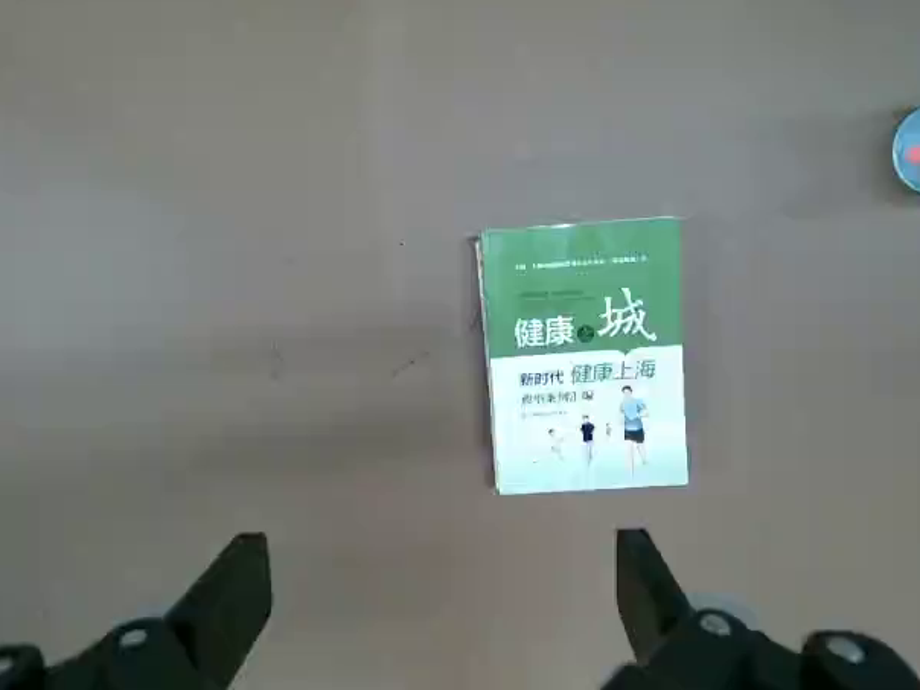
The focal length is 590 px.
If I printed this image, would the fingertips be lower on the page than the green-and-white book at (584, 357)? yes
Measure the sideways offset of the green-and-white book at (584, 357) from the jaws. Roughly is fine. right by 10 centimeters
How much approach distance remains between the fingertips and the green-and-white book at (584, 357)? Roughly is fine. approximately 37 centimeters
